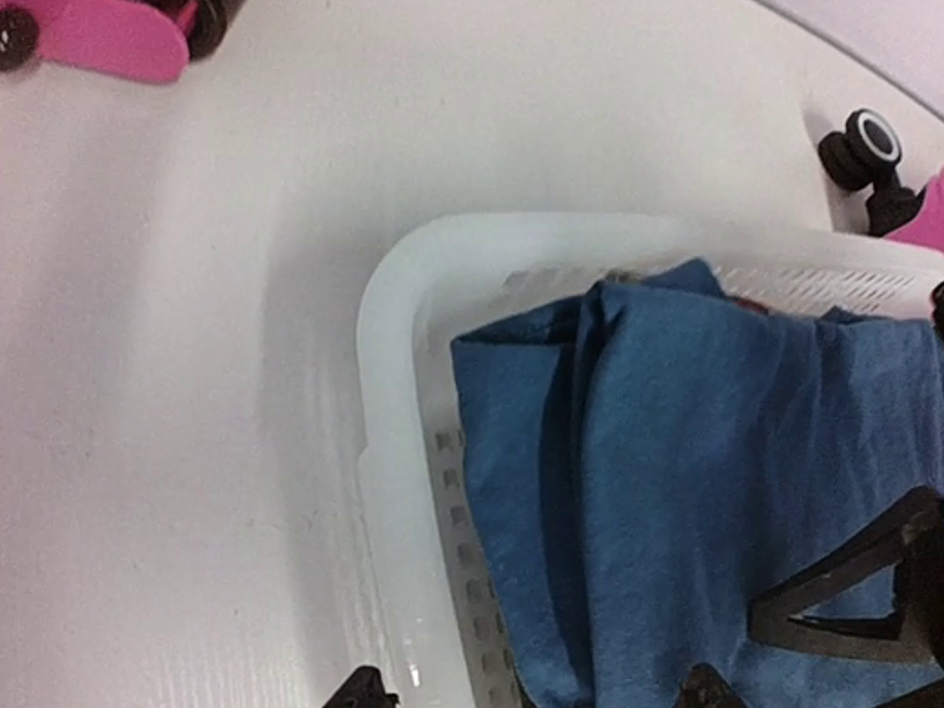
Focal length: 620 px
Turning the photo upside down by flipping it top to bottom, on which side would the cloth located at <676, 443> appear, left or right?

right

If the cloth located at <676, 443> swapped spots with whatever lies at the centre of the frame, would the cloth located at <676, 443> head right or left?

left

